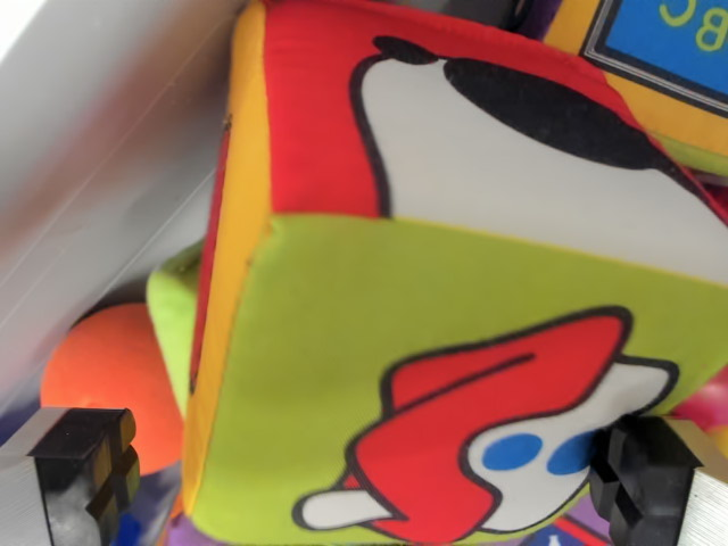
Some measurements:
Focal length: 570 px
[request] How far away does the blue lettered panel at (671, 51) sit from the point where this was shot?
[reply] 132 millimetres.
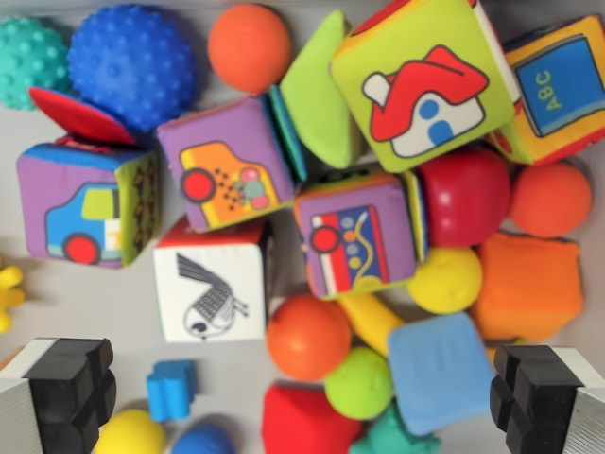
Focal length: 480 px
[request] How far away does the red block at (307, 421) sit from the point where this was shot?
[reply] 421 millimetres.
